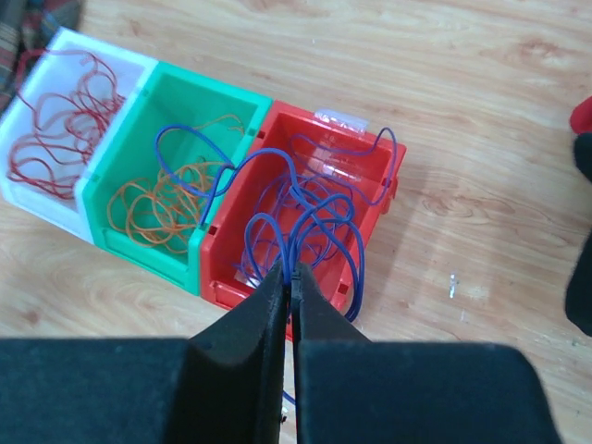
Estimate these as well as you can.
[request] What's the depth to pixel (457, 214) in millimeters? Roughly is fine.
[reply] 368 millimetres.
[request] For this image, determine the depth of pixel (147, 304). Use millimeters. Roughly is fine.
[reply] Depth: 398 millimetres.
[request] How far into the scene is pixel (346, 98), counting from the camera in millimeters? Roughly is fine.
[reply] 418 millimetres from the camera.
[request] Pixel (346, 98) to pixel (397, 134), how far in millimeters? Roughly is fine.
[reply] My estimate is 68 millimetres.
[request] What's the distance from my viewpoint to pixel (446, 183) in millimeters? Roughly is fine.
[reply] Roughly 378 millimetres.
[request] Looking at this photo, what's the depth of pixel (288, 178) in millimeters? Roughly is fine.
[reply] Somewhere near 380 millimetres.
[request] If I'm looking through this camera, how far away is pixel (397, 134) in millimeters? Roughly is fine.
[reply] Estimated at 398 millimetres.
